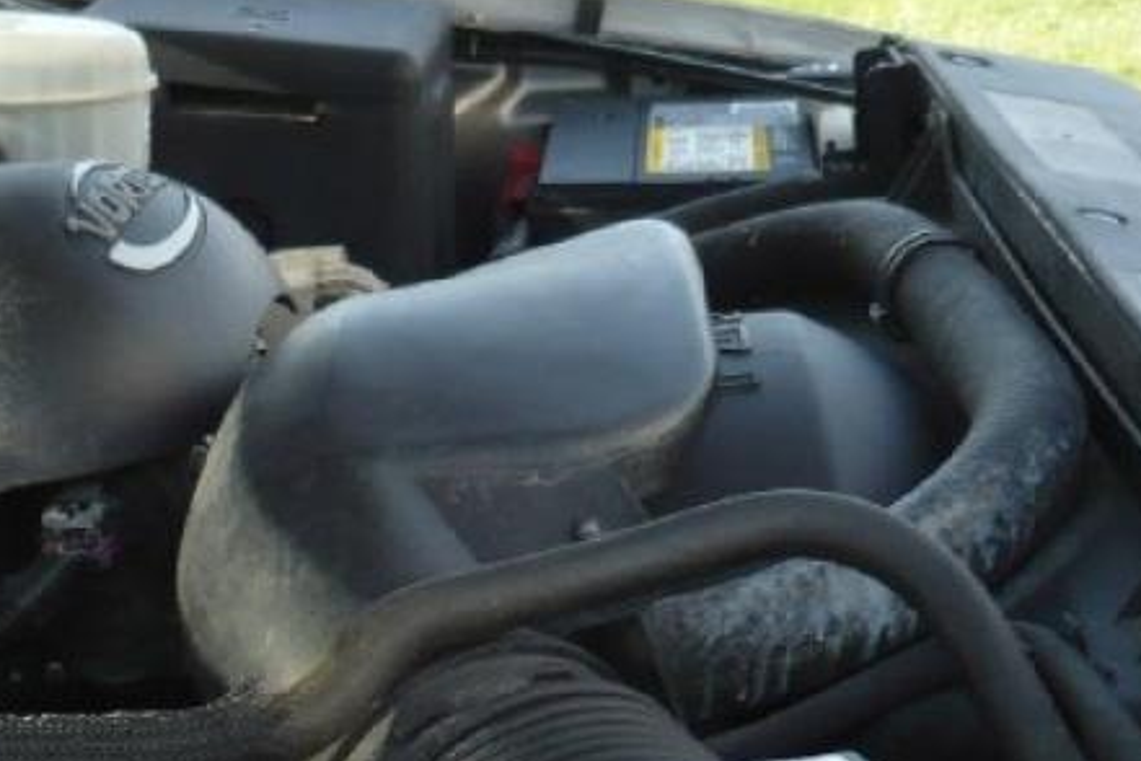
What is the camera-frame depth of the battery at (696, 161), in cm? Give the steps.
Opposite edges: (538, 163), (823, 163)
Real size across the line of sight ≈ 32.2 cm
Size in the image = 823 − 538 = 285 px
Focal length ≈ 2530 px
Depth = focal length × real size ÷ size in the image = 2530 × 32.2 ÷ 285 = 285.8 cm
